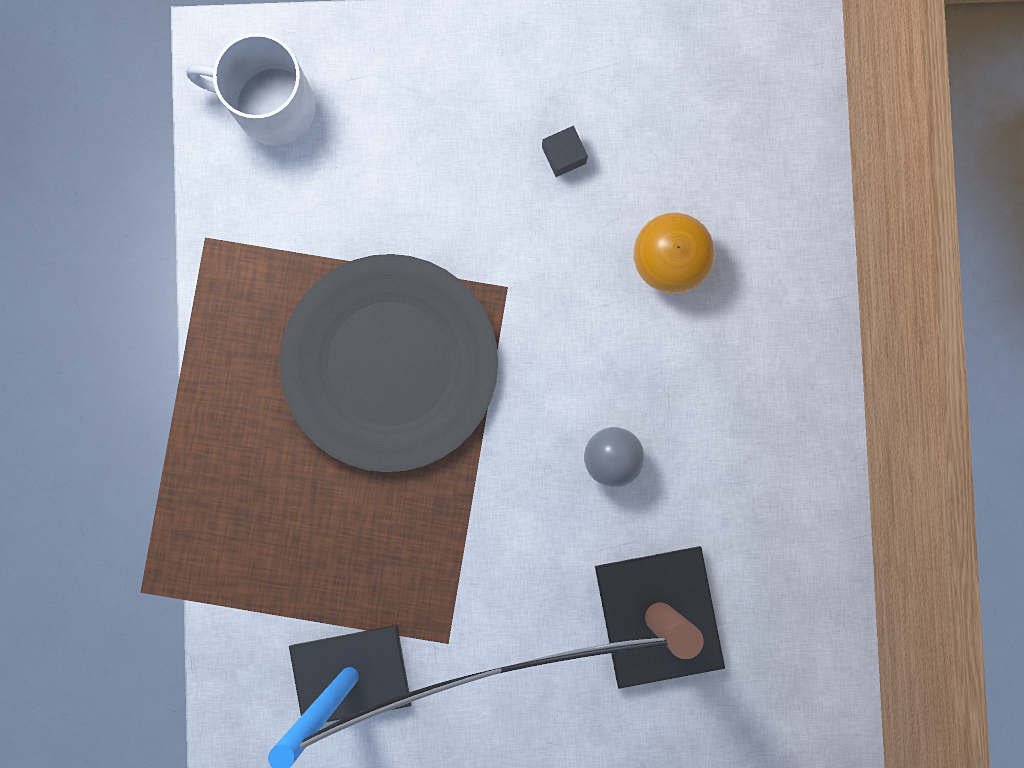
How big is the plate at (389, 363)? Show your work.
Actual span ≈ 21.5 cm
Edges: (279, 363), (497, 363)
Span in the image = 497 - 279 = 218 px
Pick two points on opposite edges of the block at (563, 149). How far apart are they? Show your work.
Actual span ≈ 4.0 cm
Edges: (556, 133), (572, 169)
Span in the image = √((572 - 556)² + (169 - 133)²) = 39 px
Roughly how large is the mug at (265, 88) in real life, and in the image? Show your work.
Actual span ≈ 11.5 cm
Edges: (223, 48), (307, 128)
Span in the image = √((307 - 223)² + (128 - 48)²) = 116 px
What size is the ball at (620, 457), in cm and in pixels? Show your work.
Actual span ≈ 5.7 cm
Edges: (584, 457), (644, 457)
Span in the image = 644 - 584 = 60 px
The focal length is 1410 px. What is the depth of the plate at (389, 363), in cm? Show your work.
Depth = focal length · actual span / span in the image = 1410 · 21.5 / 218 = 139.1 cm
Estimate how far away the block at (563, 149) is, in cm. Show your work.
Depth = focal length · actual span / span in the image = 1410 · 4.0 / 39 = 144.6 cm
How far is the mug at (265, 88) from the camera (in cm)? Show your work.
Depth = focal length · actual span / span in the image = 1410 · 11.5 / 116 = 139.8 cm
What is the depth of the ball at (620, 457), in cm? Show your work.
Depth = focal length · actual span / span in the image = 1410 · 5.7 / 60 = 133.9 cm
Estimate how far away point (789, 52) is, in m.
1.429
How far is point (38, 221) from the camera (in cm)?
235.8
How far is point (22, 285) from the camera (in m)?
2.350
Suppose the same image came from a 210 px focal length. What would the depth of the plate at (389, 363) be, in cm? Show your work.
Depth = focal length · actual span / span in the image = 210 · 21.5 / 218 = 20.7 cm
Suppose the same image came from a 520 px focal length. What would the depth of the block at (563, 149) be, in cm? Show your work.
Depth = focal length · actual span / span in the image = 520 · 4.0 / 39 = 53.3 cm
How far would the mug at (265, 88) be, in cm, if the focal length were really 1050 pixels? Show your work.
Depth = focal length · actual span / span in the image = 1050 · 11.5 / 116 = 104.1 cm
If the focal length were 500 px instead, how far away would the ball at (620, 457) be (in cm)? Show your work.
Depth = focal length · actual span / span in the image = 500 · 5.7 / 60 = 47.5 cm
